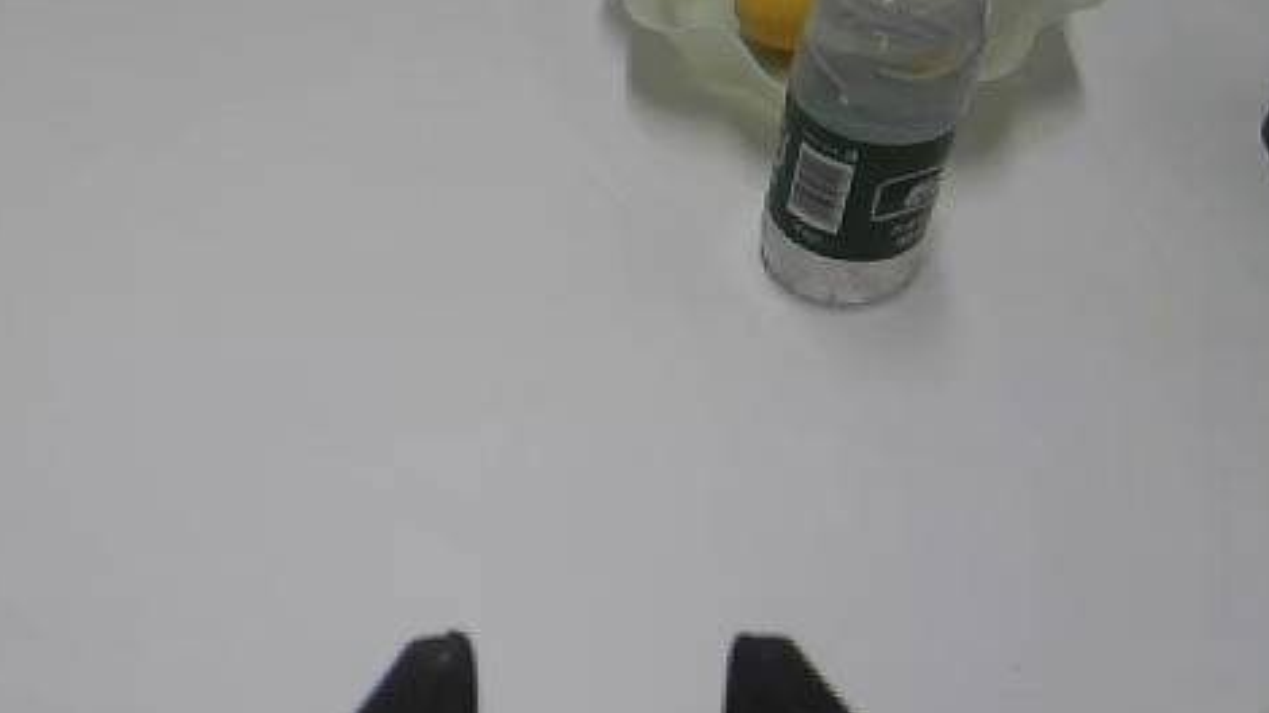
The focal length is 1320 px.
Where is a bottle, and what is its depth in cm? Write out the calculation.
Position in the image: (886, 58)
Edge pixels: (807, 24), (975, 73)
Size in the image = √((975 - 807)² + (73 - 24)²) = 175 px
True size ≈ 5.5 cm
Depth = focal length × true size / size in the image = 1320 × 5.5 / 175 = 41.5 cm
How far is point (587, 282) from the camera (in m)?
0.493
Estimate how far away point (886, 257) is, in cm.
46.8
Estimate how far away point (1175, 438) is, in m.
0.450
